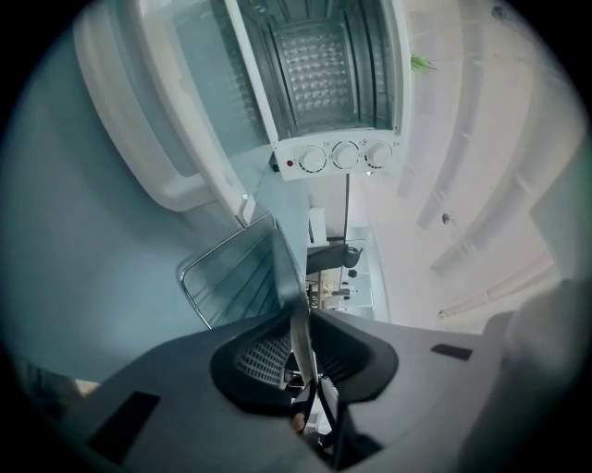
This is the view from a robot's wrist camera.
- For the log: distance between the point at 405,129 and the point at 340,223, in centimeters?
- 91 cm
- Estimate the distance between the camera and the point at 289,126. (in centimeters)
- 24 cm
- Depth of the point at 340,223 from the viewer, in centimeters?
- 106 cm
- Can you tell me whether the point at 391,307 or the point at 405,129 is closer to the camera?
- the point at 405,129
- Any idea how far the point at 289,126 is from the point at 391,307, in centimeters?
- 363 cm
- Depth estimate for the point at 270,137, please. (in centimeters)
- 21 cm
